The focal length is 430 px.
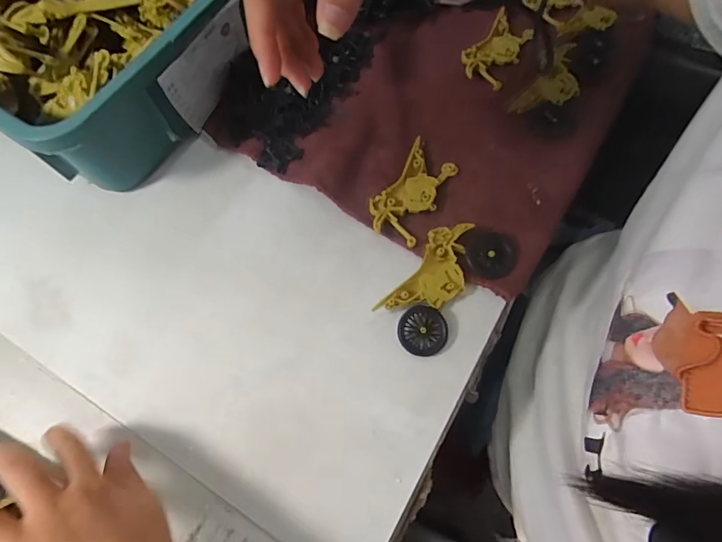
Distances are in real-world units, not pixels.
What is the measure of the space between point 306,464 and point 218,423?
0.243 ft

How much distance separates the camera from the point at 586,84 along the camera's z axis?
414mm

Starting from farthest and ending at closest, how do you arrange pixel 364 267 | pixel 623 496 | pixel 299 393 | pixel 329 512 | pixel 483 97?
pixel 483 97
pixel 364 267
pixel 299 393
pixel 329 512
pixel 623 496

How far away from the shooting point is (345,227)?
380 mm

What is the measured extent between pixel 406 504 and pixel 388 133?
12.42 inches

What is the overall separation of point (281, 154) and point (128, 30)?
17.8 cm

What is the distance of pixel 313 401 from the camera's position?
12.81 inches

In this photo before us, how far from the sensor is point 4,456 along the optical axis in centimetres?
24.4

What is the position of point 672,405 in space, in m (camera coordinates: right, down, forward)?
(0.146, 0.063, 0.203)

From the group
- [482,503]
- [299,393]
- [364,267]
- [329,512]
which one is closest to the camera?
[329,512]

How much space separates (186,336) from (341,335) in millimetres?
130

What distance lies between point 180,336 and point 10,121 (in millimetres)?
204

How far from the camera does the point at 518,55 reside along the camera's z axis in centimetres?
43.1

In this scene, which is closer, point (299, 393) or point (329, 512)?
point (329, 512)

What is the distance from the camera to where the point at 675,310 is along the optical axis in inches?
8.46

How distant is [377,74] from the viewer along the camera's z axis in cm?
44.5

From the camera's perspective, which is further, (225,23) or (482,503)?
(482,503)

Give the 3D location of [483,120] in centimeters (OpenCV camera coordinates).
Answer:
(11.7, -14.4, 41.3)

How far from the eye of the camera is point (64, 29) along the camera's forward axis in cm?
40.0

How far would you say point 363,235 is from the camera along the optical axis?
375mm

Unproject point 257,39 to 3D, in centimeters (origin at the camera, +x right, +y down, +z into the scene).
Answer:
(-5.2, -11.7, 21.9)

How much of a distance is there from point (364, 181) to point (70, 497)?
301 millimetres

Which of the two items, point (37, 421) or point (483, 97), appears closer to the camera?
point (37, 421)
